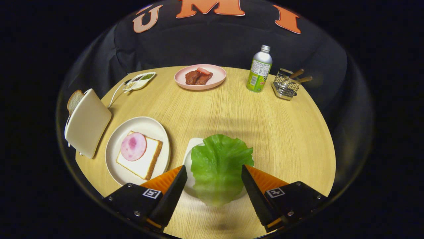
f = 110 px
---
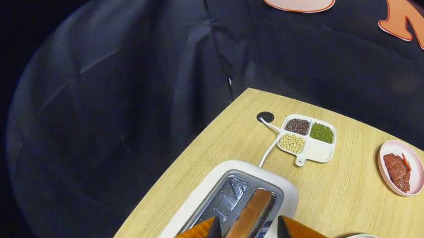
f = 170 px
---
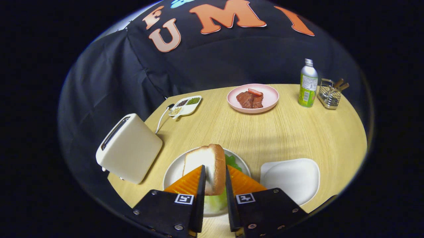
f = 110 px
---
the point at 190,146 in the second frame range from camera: 48.2 centimeters
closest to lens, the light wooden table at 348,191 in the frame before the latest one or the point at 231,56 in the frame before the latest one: the light wooden table at 348,191 in the frame before the latest one
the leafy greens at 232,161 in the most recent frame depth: 21.5 centimeters
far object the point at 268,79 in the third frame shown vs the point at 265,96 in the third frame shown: the point at 268,79 in the third frame shown
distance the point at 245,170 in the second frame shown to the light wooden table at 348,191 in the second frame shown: 28.9 centimeters
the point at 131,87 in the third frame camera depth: 73.0 centimeters
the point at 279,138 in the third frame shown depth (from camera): 24.3 centimeters
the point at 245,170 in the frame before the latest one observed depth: 19.4 centimeters
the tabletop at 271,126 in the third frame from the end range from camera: 26.2 centimeters
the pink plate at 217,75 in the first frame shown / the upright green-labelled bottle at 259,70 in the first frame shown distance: 19.0 centimeters
